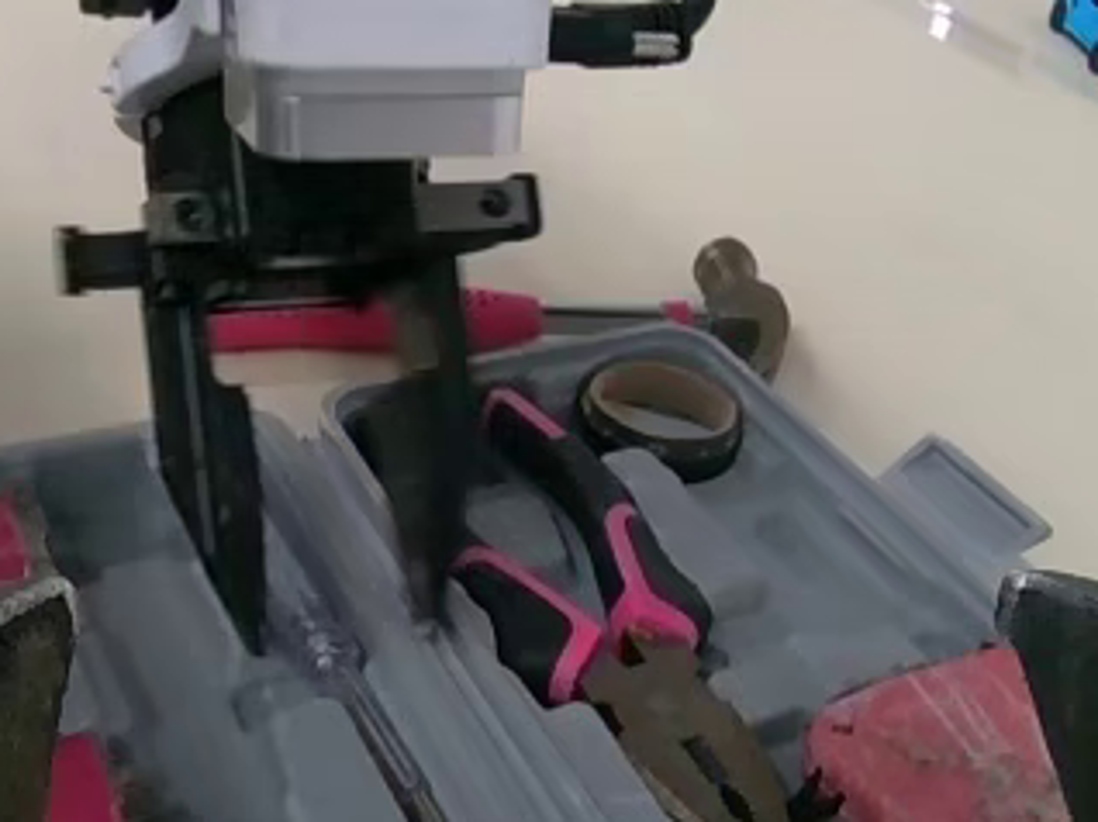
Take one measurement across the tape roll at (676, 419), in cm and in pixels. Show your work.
Physical size ≈ 4.5 cm
Endpoints: (580, 383), (741, 444)
Size in pixels = √((741 − 580)² + (444 − 383)²) = 172 px
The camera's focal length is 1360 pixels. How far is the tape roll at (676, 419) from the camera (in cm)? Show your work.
Distance = focal length × physical size / size in pixels = 1360 × 4.5 / 172 = 35.6 cm
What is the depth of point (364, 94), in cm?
19.6
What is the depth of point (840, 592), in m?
0.310
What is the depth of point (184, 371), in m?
0.262
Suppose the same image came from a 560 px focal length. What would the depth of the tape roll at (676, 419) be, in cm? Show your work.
Distance = focal length × physical size / size in pixels = 560 × 4.5 / 172 = 14.7 cm
